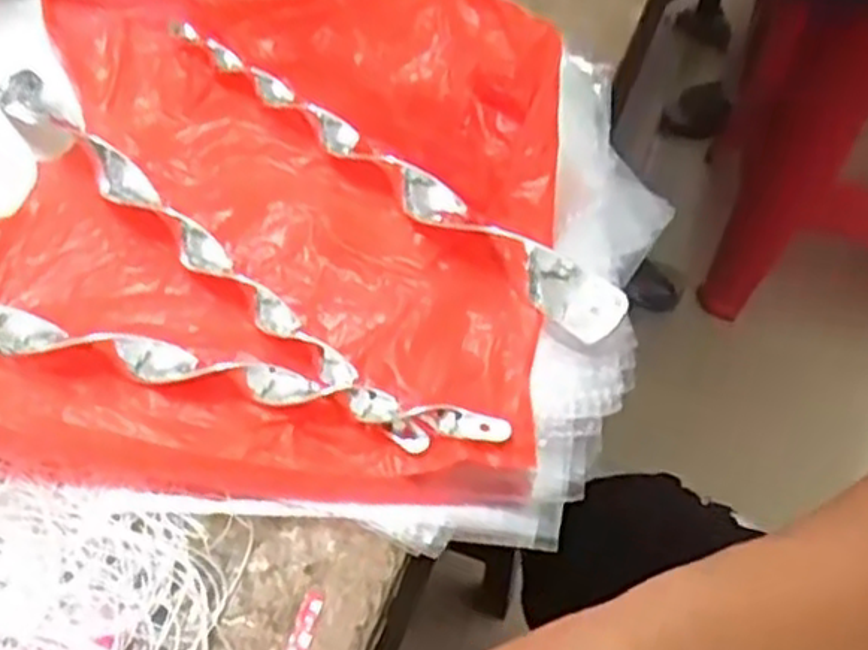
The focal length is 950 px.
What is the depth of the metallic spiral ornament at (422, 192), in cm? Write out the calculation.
Edges: (175, 31), (619, 328)
Physical size ≈ 23.8 cm
Size in the image = sqrt((619 - 175)^2 + (328 - 31)^2) = 534 px
Distance from the camera = focal length * physical size / size in the image = 950 * 23.8 / 534 = 42.3 cm
